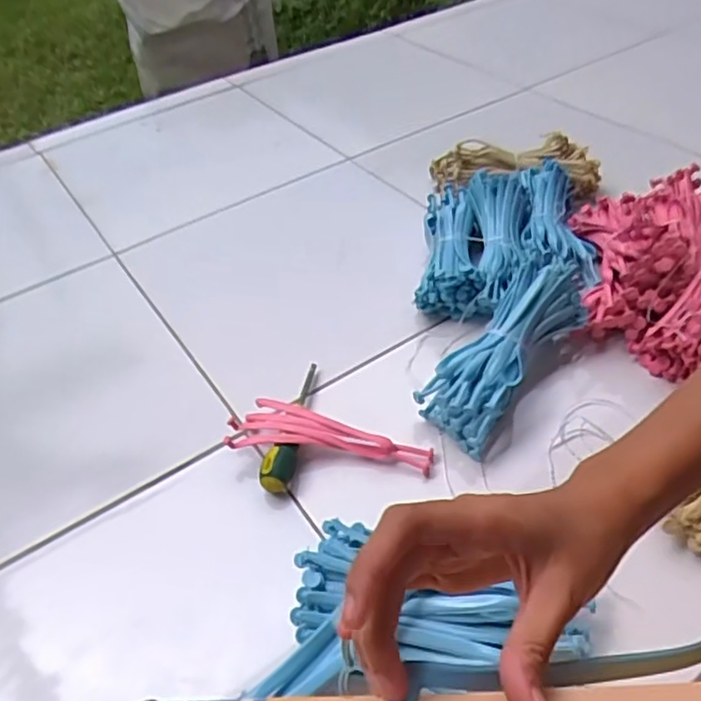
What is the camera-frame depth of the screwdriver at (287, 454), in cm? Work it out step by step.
Opposite edges: (316, 364), (266, 491)
True size across the line of sight: about 13.6 cm
Size in pixels = sqrt((316 - 266)^2 + (491 - 364)^2) = 136 px
Focal length: about 640 px
Distance = focal length * true size / size in pixels = 640 * 13.6 / 136 = 64.0 cm
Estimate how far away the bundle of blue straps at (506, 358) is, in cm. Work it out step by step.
Opposite edges: (577, 265), (440, 430)
True size across the line of sight: about 21.4 cm
Size in pixels = sqrt((577 - 440)^2 + (430 - 265)^2) = 214 px
Distance = focal length * true size / size in pixels = 640 * 21.4 / 214 = 64.0 cm
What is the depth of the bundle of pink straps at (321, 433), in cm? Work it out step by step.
Opposite edges: (228, 422), (434, 452)
True size across the line of sight: about 20.3 cm
Size in pixels = sqrt((434 - 228)^2 + (452 - 422)^2) = 208 px
Distance = focal length * true size / size in pixels = 640 * 20.3 / 208 = 62.5 cm
